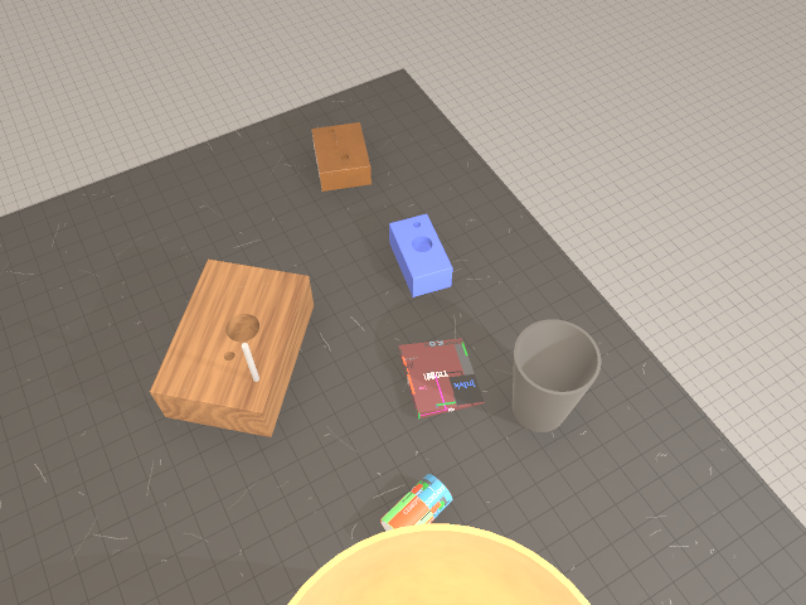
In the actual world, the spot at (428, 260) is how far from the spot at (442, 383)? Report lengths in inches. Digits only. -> 6
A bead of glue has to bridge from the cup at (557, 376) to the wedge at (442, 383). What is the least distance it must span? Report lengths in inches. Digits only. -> 1
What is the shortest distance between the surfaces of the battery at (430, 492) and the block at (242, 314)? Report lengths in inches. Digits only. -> 6
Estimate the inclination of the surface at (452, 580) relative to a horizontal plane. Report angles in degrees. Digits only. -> 76
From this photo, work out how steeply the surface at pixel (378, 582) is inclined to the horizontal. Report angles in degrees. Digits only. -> 79
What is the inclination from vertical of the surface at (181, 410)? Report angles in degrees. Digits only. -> 0
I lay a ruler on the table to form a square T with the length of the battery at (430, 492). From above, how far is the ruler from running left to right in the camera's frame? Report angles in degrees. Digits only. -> 45
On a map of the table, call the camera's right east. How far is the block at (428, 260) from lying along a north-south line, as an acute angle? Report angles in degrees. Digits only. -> 19
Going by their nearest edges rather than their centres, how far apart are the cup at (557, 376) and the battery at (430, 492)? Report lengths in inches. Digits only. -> 4
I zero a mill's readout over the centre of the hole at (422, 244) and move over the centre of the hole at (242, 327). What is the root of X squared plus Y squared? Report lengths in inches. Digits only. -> 9
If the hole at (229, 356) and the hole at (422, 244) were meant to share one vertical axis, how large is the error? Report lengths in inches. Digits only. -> 10
